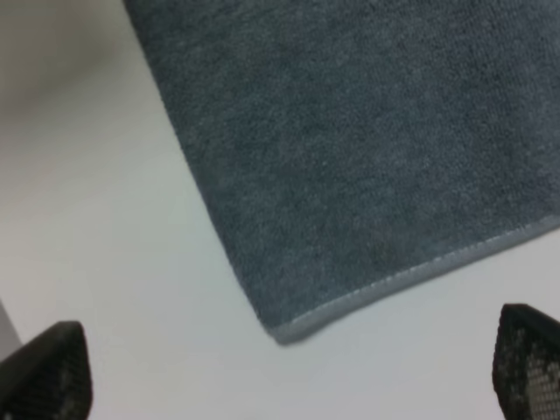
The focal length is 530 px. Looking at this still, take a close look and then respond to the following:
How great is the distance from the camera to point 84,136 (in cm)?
26.8

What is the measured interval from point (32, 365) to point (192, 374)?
19.0 centimetres

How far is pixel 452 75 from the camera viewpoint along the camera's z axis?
249 mm

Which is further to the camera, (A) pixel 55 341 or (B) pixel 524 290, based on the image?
(B) pixel 524 290

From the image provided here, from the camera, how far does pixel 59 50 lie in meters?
0.27

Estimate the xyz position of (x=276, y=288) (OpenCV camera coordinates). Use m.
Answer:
(-0.003, 0.038, 0.257)

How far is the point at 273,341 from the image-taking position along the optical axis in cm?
26.5

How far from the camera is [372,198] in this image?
25.4cm

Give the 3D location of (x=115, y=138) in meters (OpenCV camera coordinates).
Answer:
(-0.083, -0.036, 0.267)

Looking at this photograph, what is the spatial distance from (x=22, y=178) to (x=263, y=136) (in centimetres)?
12.5

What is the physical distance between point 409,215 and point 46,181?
180mm

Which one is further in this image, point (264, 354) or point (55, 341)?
point (264, 354)

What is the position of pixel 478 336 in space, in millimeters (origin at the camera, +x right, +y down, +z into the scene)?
(94, 60, 257)

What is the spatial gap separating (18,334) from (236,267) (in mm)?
118

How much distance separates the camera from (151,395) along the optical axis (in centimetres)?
27.0

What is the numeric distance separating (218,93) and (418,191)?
0.350 feet

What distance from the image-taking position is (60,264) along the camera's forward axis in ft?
0.89

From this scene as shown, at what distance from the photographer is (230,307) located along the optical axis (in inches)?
10.45

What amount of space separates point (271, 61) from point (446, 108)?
0.279 ft

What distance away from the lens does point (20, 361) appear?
8.8 centimetres

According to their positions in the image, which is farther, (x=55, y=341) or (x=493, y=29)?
(x=493, y=29)
